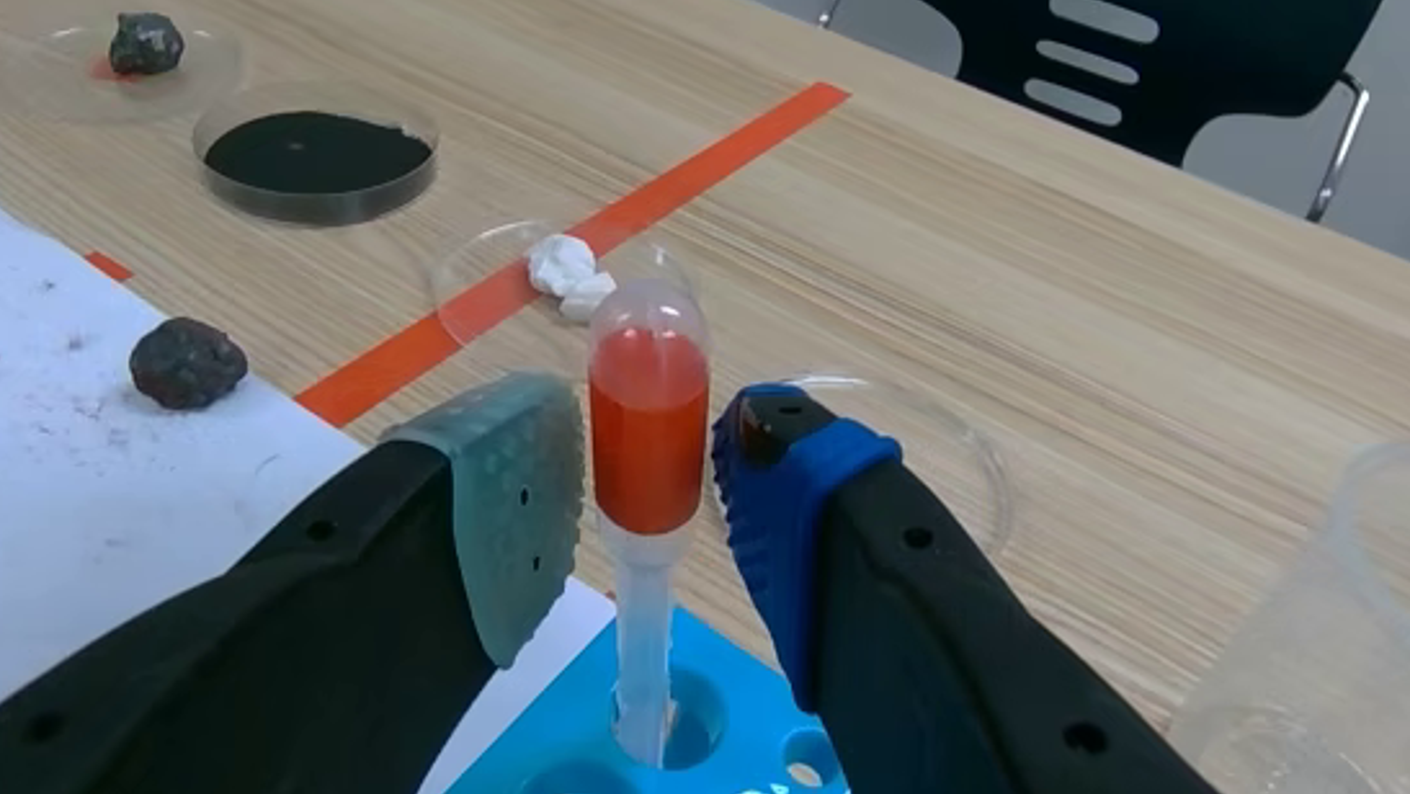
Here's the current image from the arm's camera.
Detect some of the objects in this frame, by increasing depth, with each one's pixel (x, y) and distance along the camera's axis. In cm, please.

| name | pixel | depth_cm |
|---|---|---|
| red tape strip | [372, 377] | 31.0 |
| petri dish | [944, 449] | 32.3 |
| petri dish | [537, 338] | 33.3 |
| white clay lump | [565, 269] | 34.4 |
| petri dish | [326, 153] | 39.2 |

